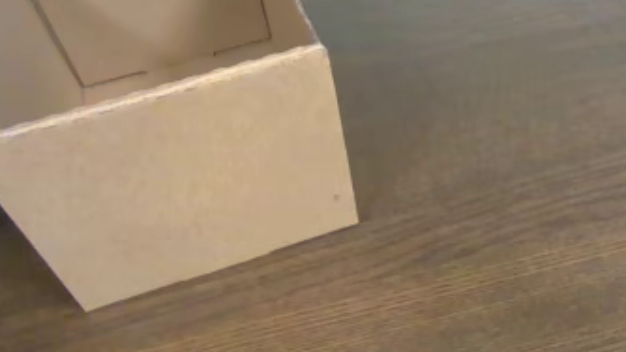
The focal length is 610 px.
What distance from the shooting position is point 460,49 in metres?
0.40

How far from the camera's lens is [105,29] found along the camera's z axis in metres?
0.40

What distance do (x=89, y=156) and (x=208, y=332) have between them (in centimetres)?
9.0

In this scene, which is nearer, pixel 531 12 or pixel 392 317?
pixel 392 317

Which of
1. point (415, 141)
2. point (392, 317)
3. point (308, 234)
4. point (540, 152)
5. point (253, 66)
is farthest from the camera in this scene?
point (415, 141)

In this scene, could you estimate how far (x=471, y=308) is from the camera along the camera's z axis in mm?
256

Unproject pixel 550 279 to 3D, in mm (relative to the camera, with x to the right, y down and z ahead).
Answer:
(106, 47, 260)

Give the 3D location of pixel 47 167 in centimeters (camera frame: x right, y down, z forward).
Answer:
(-9.5, -0.2, 23.6)

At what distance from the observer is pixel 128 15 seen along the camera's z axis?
40.0cm

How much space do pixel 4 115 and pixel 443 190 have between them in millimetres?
202

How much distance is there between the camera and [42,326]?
11.29 inches

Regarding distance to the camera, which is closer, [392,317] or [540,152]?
[392,317]

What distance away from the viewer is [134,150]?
24.0 cm

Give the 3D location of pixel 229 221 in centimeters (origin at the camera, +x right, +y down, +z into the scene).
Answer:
(-3.6, 2.1, 27.5)

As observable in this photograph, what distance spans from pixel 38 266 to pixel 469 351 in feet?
0.70

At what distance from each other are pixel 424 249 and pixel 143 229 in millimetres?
125

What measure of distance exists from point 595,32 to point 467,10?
9.1cm

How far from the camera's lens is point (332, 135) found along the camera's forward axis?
0.850 ft

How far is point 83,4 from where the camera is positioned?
1.279 ft

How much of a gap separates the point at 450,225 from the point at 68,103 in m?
0.24

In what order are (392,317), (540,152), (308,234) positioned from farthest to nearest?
(540,152) > (308,234) > (392,317)

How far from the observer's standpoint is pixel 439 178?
1.041 ft

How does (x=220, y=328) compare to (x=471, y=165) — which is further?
(x=471, y=165)
